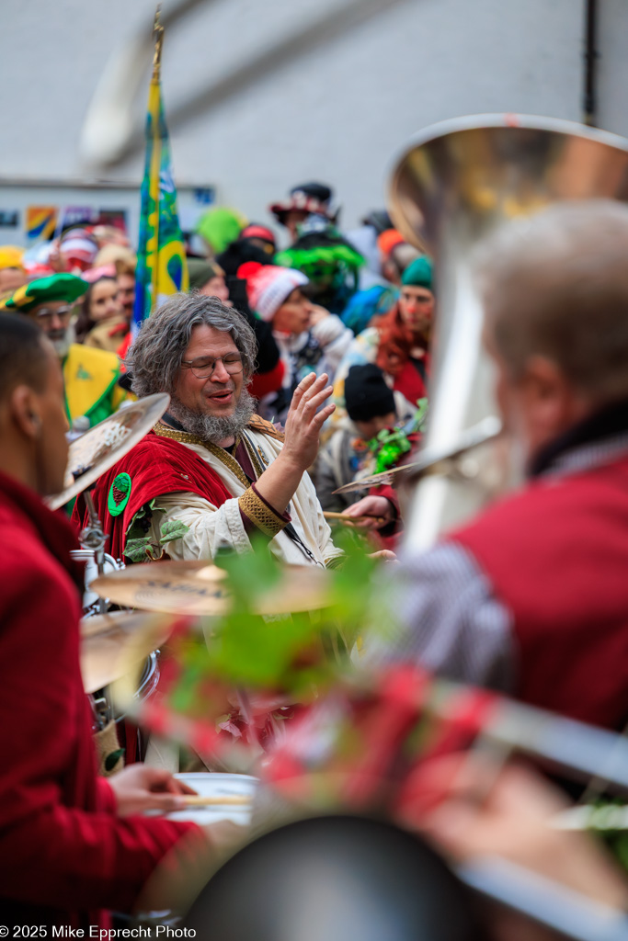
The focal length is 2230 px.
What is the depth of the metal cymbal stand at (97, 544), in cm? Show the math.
Edges: (86, 489), (102, 613)
Physical size ≈ 23.1 cm
Size in pixels = √((102 - 86)² + (613 - 489)²) = 125 px
Distance from the camera = focal length × physical size / size in pixels = 2230 × 23.1 / 125 = 412.1 cm
